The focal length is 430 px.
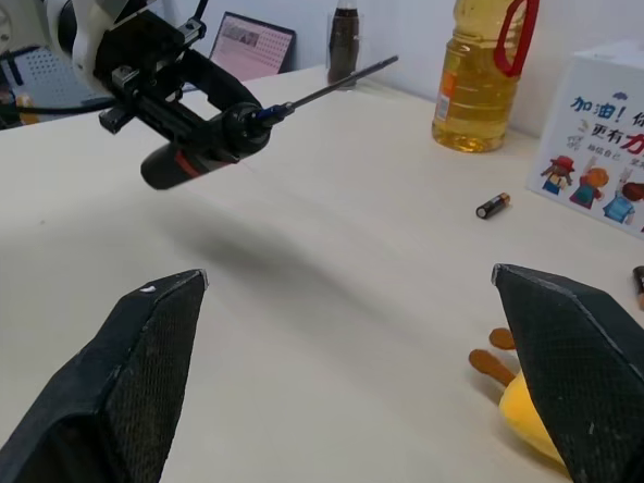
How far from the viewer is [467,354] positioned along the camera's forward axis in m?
0.300

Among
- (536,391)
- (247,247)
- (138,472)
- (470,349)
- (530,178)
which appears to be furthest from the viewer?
(530,178)

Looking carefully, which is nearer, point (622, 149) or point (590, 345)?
point (590, 345)

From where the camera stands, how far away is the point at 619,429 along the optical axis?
0.063 m

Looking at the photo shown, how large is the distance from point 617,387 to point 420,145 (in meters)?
0.560

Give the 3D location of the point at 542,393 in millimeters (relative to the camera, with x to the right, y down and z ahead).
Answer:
(42, 29, 82)

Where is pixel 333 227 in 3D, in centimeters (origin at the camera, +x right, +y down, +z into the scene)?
(1.1, -1.4, 42.0)

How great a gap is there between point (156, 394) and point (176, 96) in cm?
26.1

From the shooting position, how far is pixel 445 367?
0.291 metres

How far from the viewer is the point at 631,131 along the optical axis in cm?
41.3

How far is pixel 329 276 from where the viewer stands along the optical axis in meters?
0.362

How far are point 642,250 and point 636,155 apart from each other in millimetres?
93

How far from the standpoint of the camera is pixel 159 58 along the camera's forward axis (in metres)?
0.266

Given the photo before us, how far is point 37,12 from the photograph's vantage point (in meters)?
0.275

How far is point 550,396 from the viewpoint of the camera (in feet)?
0.259

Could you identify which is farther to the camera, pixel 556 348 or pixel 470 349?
pixel 470 349

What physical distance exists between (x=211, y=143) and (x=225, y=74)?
6.2 cm

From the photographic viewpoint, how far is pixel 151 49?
0.264m

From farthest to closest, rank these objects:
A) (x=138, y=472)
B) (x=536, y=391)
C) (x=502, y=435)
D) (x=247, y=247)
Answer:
(x=247, y=247)
(x=502, y=435)
(x=536, y=391)
(x=138, y=472)

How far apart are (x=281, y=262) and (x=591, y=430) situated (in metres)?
0.316

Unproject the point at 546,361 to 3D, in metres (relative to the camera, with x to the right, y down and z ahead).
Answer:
(0.042, 0.023, 0.081)

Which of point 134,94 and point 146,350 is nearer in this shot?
point 146,350
